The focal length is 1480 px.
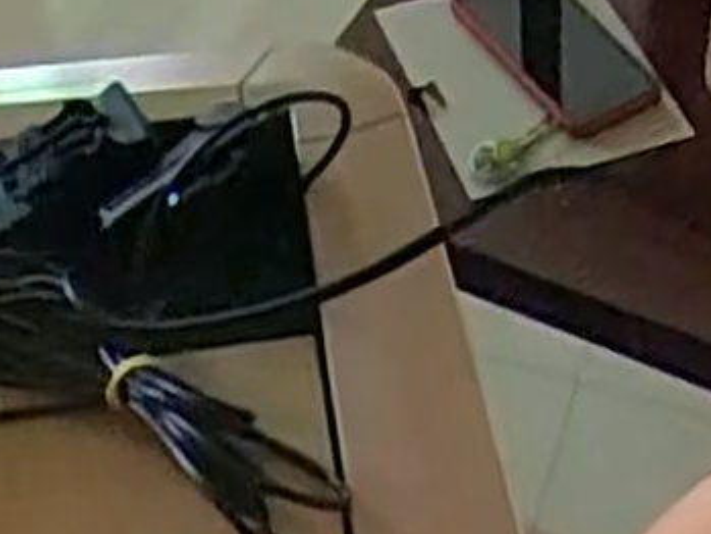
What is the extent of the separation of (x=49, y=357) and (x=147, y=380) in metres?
0.055

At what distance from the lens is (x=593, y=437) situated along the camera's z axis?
1388mm

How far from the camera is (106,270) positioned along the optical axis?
537 mm

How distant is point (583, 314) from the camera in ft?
3.083

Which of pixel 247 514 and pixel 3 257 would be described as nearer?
pixel 247 514

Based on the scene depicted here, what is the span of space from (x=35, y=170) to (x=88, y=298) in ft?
0.198

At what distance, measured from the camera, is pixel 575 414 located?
137.5 centimetres

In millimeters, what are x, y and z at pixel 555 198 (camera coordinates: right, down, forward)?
(139, -47, 1025)

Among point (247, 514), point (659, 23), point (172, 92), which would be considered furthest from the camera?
point (659, 23)

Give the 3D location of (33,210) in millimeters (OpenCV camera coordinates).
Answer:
(-119, -21, 550)

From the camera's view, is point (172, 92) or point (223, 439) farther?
point (172, 92)

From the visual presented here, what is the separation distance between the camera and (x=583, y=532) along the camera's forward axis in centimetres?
142.4

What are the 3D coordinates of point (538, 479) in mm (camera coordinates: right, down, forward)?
(172, 199, 1382)

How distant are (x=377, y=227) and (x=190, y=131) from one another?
103 mm

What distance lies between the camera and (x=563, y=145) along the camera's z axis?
100.8cm

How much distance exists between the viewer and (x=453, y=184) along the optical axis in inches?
41.89

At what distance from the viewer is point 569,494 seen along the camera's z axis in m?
1.399

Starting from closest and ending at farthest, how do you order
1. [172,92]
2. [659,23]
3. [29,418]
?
[29,418]
[172,92]
[659,23]

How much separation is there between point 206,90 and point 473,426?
0.198m

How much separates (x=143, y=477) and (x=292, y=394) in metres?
0.068

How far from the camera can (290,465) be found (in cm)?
47.9

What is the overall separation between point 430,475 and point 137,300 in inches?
4.97

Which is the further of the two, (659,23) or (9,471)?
(659,23)
